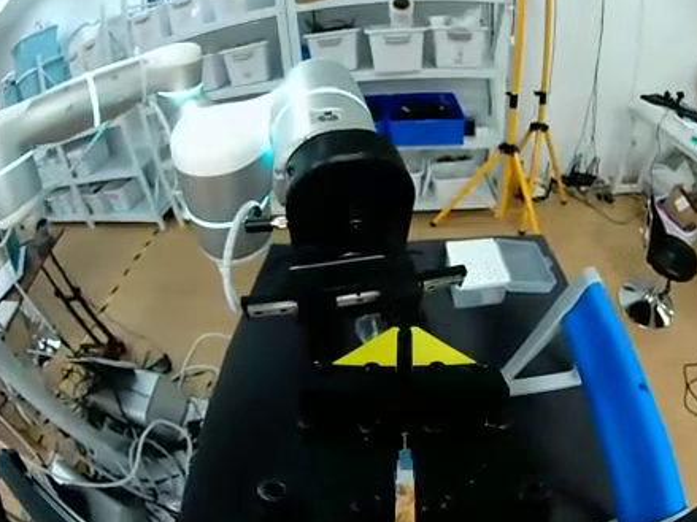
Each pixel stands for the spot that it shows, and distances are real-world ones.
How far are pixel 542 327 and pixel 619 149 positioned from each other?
2.71 m

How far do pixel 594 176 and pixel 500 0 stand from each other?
171.8 centimetres

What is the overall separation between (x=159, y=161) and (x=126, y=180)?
754 mm

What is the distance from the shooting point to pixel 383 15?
163.1 centimetres

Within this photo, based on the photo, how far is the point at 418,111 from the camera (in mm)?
1864

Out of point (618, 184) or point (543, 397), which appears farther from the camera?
point (618, 184)

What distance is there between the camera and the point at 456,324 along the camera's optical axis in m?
0.59

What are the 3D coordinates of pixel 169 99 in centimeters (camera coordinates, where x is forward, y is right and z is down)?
(50.5, -34.8, -27.7)

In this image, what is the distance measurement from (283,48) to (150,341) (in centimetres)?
176.6

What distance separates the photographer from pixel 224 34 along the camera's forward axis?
1.85 metres

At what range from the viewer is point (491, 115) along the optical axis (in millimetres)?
1931

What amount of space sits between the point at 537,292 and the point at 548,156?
6.477ft

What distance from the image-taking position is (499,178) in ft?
6.42

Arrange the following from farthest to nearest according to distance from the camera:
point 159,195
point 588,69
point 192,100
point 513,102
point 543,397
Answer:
point 159,195 → point 588,69 → point 513,102 → point 192,100 → point 543,397

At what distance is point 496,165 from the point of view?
200.7 cm

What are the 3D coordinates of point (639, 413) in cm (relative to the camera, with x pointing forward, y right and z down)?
(17.6, 22.5, 14.1)

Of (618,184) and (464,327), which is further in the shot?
(618,184)

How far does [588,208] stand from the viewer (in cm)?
196.0

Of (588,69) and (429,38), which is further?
(588,69)

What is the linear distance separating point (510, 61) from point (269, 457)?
70.95 inches

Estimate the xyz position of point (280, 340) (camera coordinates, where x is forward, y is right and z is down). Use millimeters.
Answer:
(633, -135, 155)

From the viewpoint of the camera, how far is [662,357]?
102.6 centimetres

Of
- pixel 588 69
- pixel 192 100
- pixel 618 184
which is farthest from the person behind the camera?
pixel 618 184
